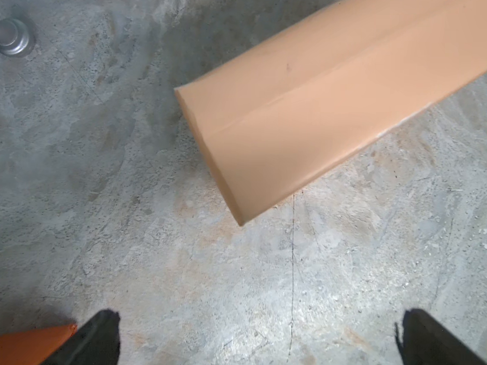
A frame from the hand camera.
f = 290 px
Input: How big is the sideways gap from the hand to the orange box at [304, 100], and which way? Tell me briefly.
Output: From here, 0.02 meters to the right.
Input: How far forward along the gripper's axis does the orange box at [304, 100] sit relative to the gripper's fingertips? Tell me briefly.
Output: The orange box at [304, 100]: 0.06 meters.
